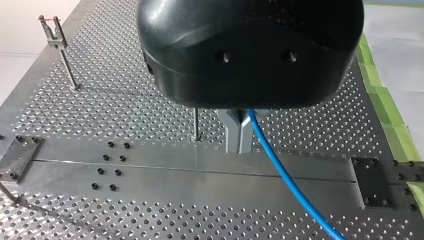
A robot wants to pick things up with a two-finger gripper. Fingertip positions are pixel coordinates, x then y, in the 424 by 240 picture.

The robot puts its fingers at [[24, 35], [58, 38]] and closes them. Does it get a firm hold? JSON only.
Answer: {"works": false, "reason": "slips"}

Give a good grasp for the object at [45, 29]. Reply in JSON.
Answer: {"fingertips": [[33, 29], [73, 35]]}

